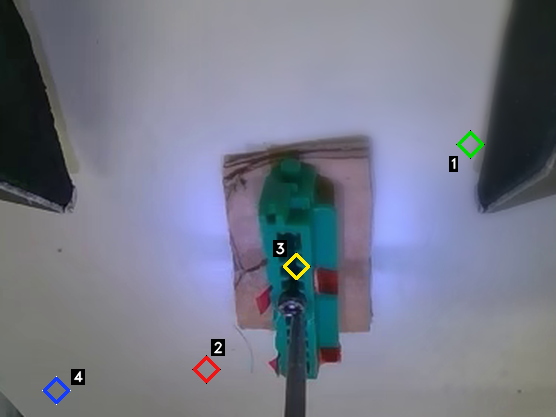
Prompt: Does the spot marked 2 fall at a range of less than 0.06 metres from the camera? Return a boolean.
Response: False

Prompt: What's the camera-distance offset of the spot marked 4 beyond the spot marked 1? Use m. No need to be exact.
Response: That's about 0.05 metres.

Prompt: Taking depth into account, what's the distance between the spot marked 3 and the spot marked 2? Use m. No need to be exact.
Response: It comes to 0.05 metres.

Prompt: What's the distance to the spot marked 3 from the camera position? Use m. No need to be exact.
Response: About 0.10 metres from the camera.

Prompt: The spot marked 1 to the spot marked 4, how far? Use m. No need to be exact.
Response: The distance is about 0.12 metres.

